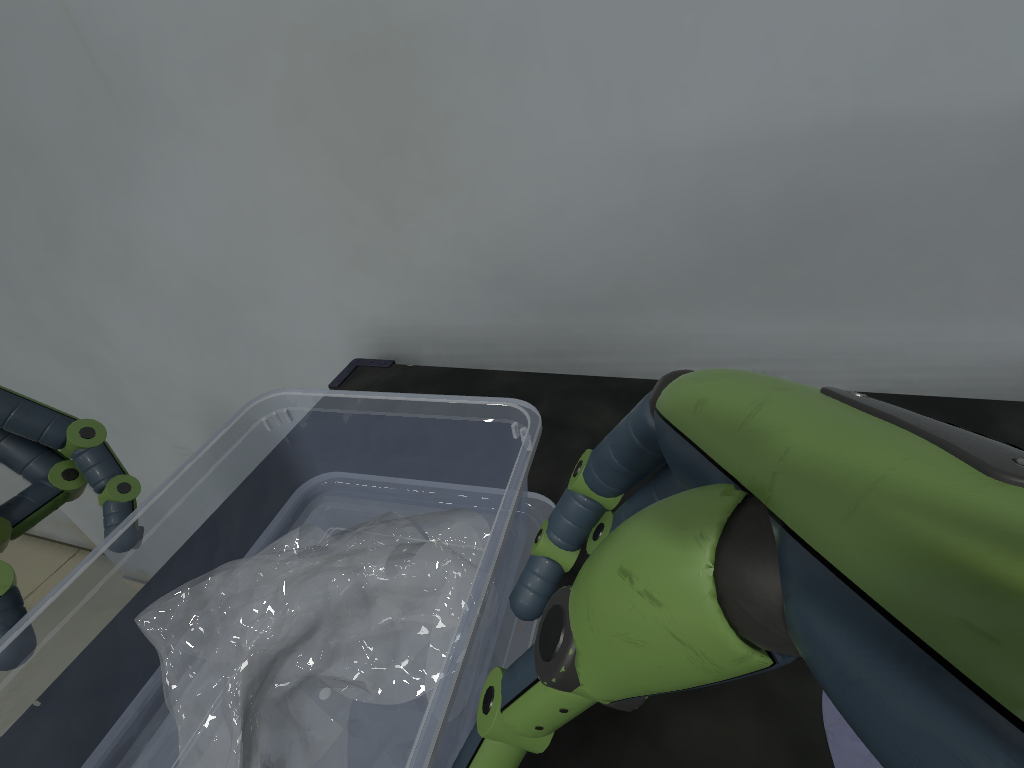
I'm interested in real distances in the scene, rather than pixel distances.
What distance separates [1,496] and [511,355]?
1.644 meters

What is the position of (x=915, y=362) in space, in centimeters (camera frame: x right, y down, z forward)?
(27.5, -1.5, 35.5)

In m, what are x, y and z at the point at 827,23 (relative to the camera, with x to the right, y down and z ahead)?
(0.162, -0.185, 0.267)

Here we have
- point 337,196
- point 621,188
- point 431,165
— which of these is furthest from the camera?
point 337,196

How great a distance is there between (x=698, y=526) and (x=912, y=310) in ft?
1.158

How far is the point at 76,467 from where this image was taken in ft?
0.844

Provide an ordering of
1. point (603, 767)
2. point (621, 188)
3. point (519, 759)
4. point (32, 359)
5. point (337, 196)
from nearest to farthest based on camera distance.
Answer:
1. point (519, 759)
2. point (603, 767)
3. point (621, 188)
4. point (337, 196)
5. point (32, 359)

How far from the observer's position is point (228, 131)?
1.355 ft

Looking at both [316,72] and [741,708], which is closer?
[741,708]

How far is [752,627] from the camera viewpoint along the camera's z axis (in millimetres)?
72

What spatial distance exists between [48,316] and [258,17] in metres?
0.531

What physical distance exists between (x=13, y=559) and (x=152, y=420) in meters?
1.176

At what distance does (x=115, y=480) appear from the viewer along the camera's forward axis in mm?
254

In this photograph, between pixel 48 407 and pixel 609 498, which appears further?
pixel 48 407

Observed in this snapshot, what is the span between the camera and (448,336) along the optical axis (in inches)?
18.48

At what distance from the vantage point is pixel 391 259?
0.438m

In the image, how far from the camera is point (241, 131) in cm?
41.0

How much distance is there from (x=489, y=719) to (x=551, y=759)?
10.1 cm

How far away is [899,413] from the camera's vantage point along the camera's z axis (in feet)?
0.247

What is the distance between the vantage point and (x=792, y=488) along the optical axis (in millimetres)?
70

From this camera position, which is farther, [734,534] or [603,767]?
[603,767]

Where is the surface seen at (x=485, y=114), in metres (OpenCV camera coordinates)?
(-0.018, -0.179, 0.345)

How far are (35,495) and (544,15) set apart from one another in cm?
36.3
